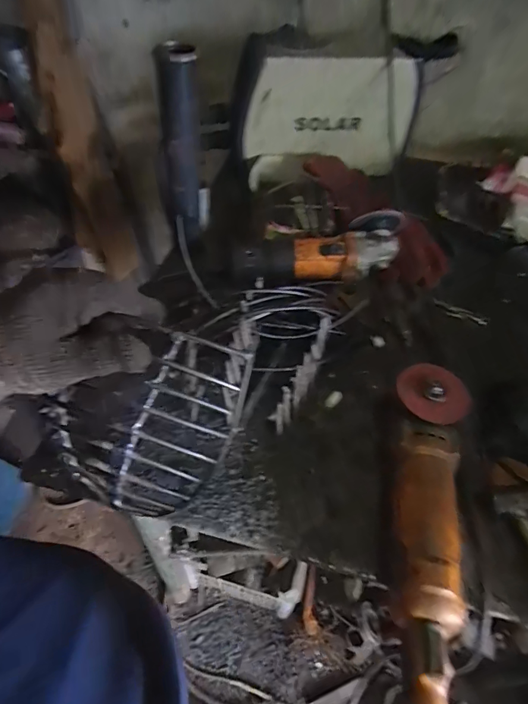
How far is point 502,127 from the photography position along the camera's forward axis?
893mm

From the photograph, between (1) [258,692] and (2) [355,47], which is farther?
(1) [258,692]

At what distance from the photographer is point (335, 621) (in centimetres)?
108.3

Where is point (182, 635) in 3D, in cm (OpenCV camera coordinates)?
(-21.6, 74.9, 110.9)

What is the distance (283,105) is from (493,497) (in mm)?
706

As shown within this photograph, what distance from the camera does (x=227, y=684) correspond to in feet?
3.449

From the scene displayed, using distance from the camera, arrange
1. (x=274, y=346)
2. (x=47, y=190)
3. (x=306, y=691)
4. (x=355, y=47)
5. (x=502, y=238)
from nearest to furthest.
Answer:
(x=274, y=346), (x=502, y=238), (x=355, y=47), (x=306, y=691), (x=47, y=190)

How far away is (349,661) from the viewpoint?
3.499 ft

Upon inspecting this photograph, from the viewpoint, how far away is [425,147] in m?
0.937

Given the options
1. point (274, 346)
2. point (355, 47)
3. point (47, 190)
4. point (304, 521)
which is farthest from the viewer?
point (47, 190)

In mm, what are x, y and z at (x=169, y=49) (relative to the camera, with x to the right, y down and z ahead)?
(-111, -357, 495)

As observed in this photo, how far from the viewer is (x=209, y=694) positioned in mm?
1037

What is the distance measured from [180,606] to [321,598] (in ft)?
1.256

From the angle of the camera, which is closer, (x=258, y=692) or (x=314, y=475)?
(x=314, y=475)

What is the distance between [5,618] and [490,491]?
1.490ft

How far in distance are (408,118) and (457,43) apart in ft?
0.548

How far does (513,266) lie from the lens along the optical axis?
684 millimetres

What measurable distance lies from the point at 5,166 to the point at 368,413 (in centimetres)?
116.5

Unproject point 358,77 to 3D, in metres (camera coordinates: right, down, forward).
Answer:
(0.164, -0.478, 0.730)

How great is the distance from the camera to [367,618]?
1016 mm

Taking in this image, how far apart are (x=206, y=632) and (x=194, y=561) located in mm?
280

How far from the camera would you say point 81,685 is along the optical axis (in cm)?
23.0

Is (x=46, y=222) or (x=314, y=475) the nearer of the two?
(x=314, y=475)
